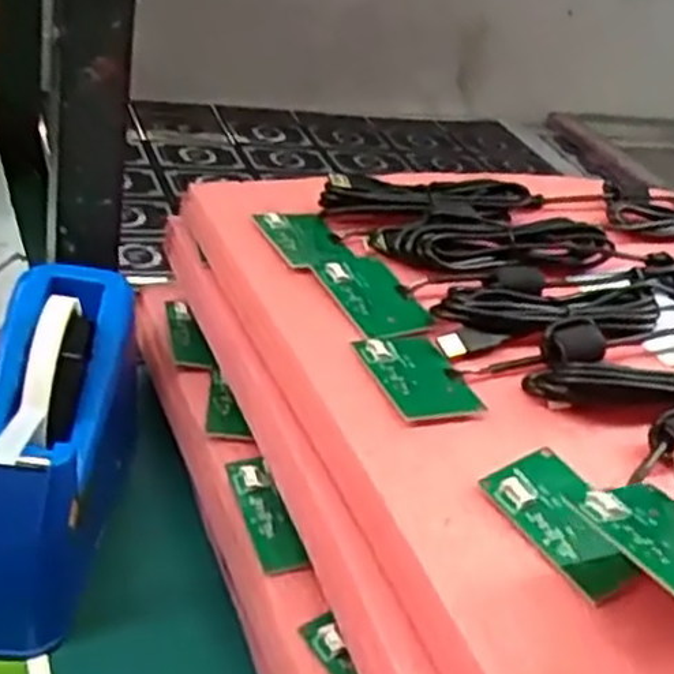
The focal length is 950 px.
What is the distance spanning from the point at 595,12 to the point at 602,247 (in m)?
0.68

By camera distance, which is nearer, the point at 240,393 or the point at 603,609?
the point at 603,609

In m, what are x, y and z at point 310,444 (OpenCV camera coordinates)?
(-0.012, 0.051, 0.453)

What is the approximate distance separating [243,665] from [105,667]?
0.07m

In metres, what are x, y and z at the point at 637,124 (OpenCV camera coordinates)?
(0.400, -0.282, 1.236)

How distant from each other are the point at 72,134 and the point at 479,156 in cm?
60.3

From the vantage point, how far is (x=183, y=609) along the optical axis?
509 mm

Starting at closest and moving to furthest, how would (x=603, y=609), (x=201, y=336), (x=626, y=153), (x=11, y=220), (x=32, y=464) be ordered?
(x=603, y=609) < (x=32, y=464) < (x=201, y=336) < (x=11, y=220) < (x=626, y=153)

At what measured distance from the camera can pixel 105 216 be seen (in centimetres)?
59.2

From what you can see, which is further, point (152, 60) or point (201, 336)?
point (152, 60)

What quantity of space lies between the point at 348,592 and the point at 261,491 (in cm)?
9.3

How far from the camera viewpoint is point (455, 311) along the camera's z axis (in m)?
0.50

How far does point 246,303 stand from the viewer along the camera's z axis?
53.5cm

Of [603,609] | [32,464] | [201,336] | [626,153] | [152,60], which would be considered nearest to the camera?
[603,609]

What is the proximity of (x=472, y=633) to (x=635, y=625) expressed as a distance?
6.7 centimetres

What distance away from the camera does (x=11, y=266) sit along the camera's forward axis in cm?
68.5

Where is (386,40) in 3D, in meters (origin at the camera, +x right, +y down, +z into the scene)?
(0.056, -0.333, 1.049)

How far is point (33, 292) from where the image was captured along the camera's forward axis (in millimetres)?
547

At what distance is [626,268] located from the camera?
0.60m

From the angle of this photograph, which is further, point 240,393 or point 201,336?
point 201,336

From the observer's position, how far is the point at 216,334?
56.3 centimetres

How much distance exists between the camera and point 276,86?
3.388 ft

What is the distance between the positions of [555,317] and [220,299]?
0.19 meters
